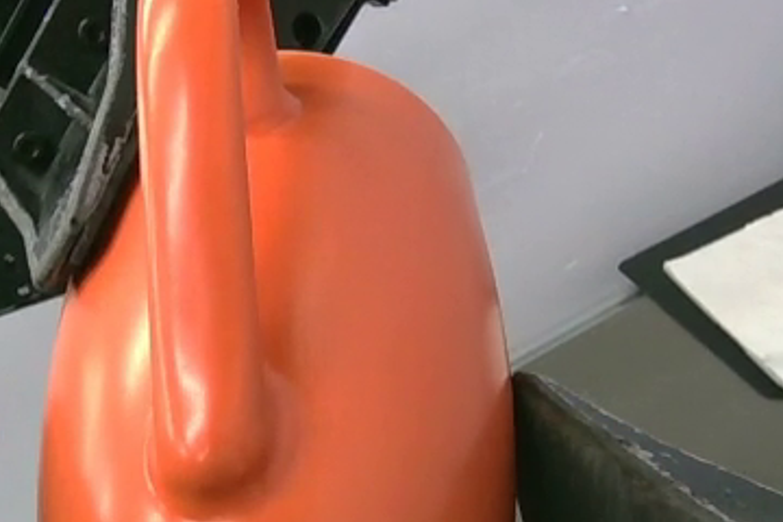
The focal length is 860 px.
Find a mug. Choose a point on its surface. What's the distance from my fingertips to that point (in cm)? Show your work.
Where the fingertips would meet: at (248, 393), depth ≈ 14.9 cm
Mug: at (277, 488), depth ≈ 9.6 cm
Ahead = object depth − fingertip depth = 9.6 − 14.9 = -5.3 cm
Right of the fingertips ≈ 0.5 cm
Down from the fingertips ≈ 0.4 cm
Total distance = √(ahead² + right² + down²) = √((-5.3)² + 0.5² + 0.4²) = 5.3 cm
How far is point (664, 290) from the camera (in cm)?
68.4
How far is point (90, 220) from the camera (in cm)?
13.6
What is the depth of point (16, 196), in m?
0.169
